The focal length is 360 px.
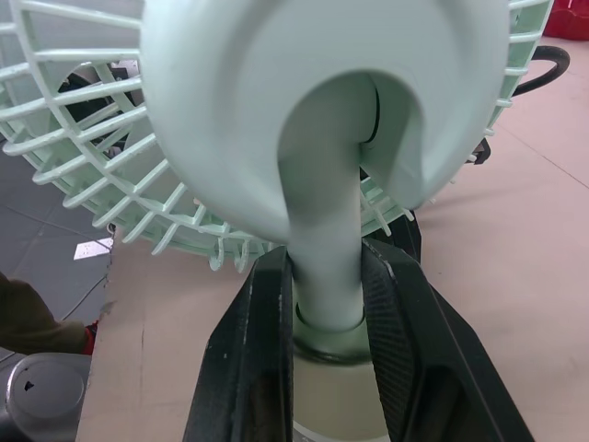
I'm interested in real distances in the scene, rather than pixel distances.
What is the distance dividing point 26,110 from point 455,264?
232 mm

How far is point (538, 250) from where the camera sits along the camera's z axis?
0.779 feet

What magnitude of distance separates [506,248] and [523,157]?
12.7cm

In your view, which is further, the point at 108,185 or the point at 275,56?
the point at 108,185

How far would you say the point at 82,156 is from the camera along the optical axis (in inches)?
3.24

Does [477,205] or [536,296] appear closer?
[536,296]

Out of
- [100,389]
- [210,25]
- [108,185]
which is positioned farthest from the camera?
[100,389]

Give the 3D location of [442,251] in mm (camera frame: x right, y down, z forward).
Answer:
(99, 19, 244)

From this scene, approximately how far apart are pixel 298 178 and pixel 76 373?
1.221 ft

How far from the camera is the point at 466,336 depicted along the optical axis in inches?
2.50

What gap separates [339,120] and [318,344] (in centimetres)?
6.4

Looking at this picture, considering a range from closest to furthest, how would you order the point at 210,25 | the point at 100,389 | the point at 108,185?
the point at 210,25, the point at 108,185, the point at 100,389

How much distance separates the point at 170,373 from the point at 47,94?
16.7 centimetres

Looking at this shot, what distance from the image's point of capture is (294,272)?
9.0cm

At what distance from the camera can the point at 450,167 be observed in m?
0.062

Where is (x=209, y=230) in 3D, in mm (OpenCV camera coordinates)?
(-24, 2, 102)

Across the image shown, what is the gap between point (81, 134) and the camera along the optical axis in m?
0.078

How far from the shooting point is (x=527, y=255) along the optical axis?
23.6 cm

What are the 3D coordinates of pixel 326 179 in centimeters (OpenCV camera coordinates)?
(0.6, -0.9, 7.0)

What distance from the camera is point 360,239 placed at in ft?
0.287

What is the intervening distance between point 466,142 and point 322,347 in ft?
0.214

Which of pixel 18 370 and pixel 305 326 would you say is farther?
pixel 18 370

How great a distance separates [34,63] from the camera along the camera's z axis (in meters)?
0.069
